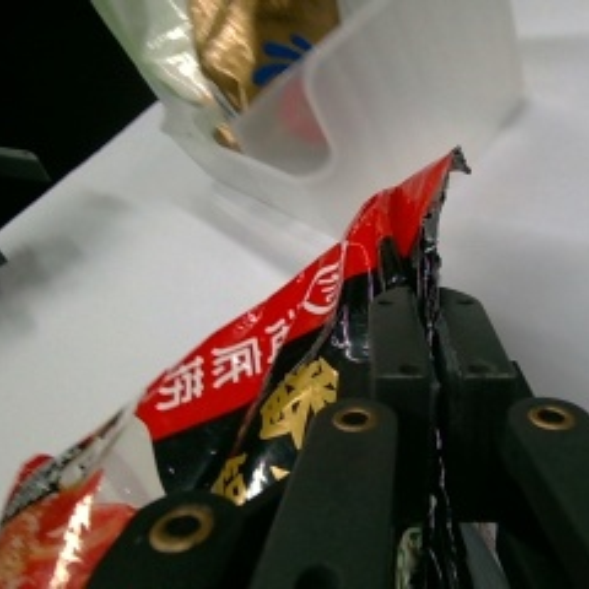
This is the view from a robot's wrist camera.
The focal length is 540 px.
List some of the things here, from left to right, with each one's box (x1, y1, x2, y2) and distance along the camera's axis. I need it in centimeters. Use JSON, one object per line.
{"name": "white translucent plastic bin", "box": [140, 0, 523, 236], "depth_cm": 21.6}
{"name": "gold snack bag", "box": [189, 0, 339, 120], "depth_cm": 28.4}

